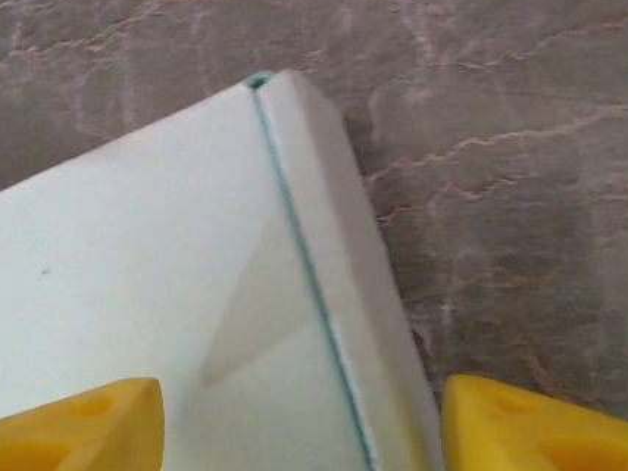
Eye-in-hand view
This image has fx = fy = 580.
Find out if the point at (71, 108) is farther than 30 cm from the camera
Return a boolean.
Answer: false
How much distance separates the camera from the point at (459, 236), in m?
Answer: 0.125 m
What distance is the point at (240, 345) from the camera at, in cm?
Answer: 9.6 cm
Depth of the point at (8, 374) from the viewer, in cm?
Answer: 11.1 cm
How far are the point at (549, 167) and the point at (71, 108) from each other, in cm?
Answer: 12.5 cm
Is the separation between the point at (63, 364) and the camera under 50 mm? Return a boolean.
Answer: false
